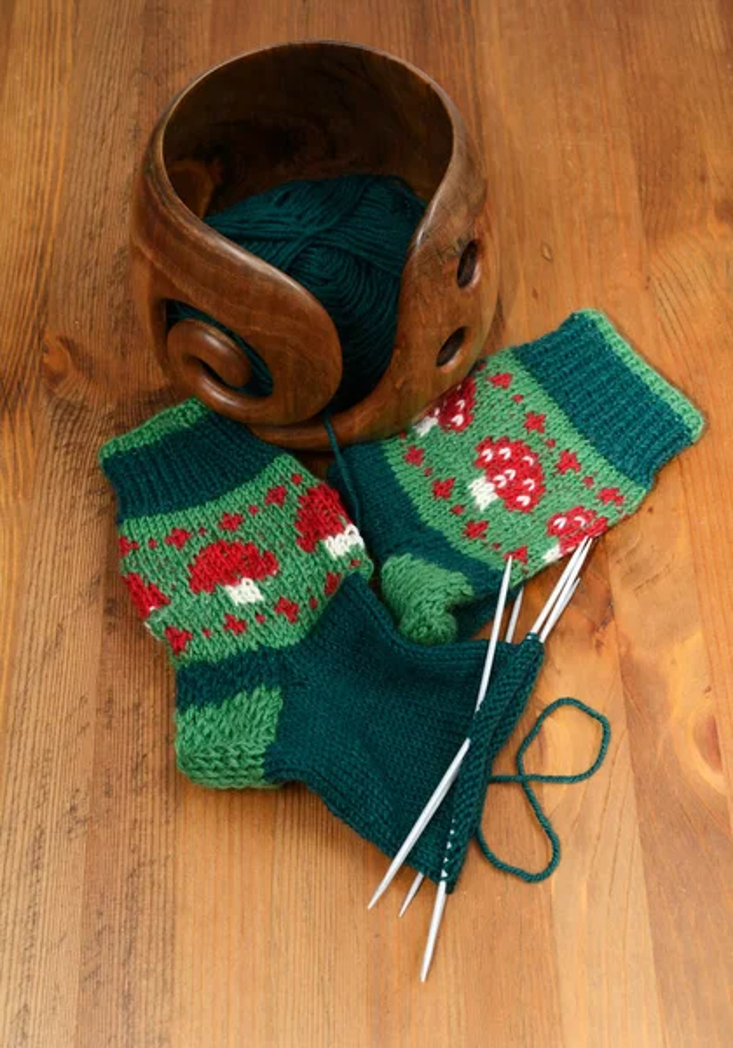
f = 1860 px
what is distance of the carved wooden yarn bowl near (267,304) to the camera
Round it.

71 centimeters.

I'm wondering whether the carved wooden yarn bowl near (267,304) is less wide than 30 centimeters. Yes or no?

Yes.

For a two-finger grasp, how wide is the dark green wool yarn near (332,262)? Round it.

9 centimeters.

